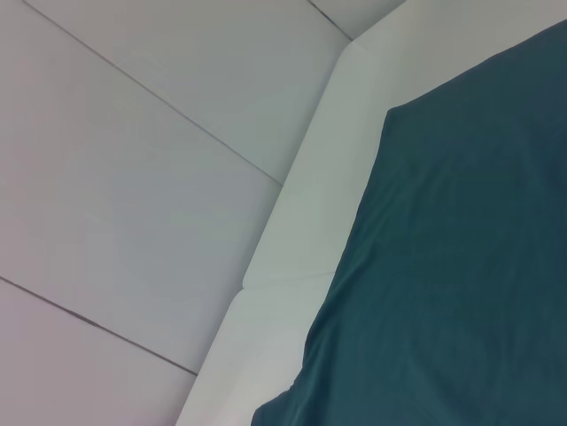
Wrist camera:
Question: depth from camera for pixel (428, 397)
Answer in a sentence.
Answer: Pixel (428, 397) lies at roughly 17.9 inches from the camera.

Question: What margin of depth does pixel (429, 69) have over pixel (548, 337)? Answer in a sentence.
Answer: Relative to the camera, pixel (429, 69) is deeper than pixel (548, 337) by 15.6 inches.

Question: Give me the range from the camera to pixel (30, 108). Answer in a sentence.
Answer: Pixel (30, 108) has a depth from the camera of 32.2 inches.

